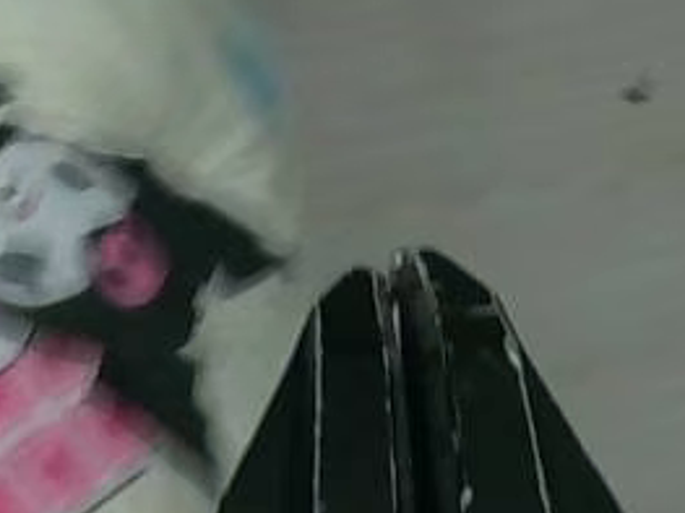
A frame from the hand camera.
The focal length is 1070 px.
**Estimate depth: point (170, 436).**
The distance from the camera to point (170, 436) is 40.4 cm.

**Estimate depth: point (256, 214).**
The distance from the camera to point (256, 214) is 51.6 cm.

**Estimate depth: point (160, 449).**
The distance from the camera to point (160, 449) is 39.9 cm.

